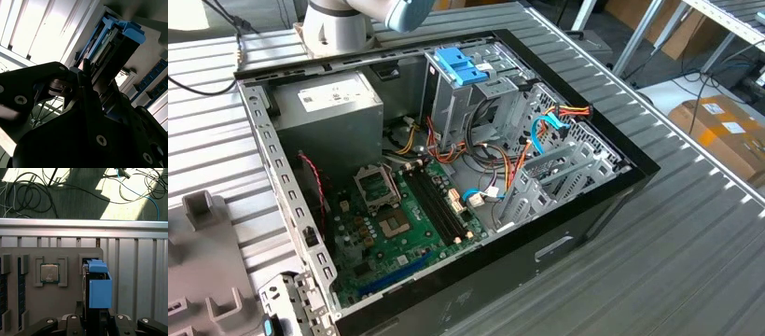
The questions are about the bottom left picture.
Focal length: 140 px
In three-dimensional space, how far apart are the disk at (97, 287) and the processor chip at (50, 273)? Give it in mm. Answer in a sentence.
The real-world distance between the disk at (97, 287) and the processor chip at (50, 273) is approximately 159mm.

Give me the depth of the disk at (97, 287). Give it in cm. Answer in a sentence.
Measured from the camera, the disk at (97, 287) is 12.5cm away.

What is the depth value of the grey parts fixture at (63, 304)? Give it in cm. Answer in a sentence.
The distance between the lens and the grey parts fixture at (63, 304) is 27.7cm.

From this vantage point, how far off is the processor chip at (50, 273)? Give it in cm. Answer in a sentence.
From where the picture was taken, the processor chip at (50, 273) is about 26.4cm away.

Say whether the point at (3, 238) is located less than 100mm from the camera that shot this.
No.

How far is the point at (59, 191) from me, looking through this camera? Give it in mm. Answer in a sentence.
Looking through the camera, the point at (59, 191) is about 1120mm away.

